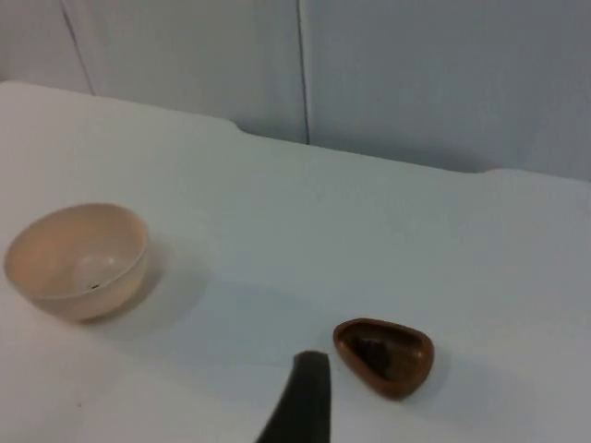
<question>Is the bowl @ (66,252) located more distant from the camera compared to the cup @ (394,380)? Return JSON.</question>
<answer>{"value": true}</answer>
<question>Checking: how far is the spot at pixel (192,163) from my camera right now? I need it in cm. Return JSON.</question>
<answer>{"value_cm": 81.4}</answer>
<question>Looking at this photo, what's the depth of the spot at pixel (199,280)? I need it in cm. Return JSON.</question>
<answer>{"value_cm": 63.5}</answer>
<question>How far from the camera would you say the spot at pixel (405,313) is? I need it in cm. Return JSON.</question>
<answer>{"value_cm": 58.1}</answer>
